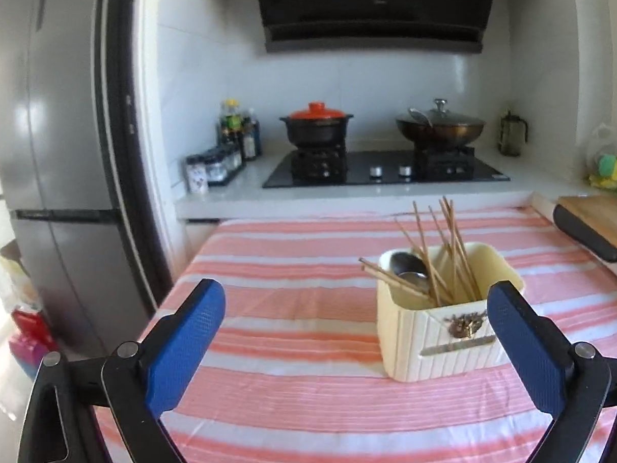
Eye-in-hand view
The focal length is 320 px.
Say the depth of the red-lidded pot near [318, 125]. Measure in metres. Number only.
0.978
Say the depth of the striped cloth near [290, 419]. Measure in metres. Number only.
0.282
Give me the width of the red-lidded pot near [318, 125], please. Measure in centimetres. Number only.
19.9
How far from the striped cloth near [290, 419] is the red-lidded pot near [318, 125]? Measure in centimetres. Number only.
84.0
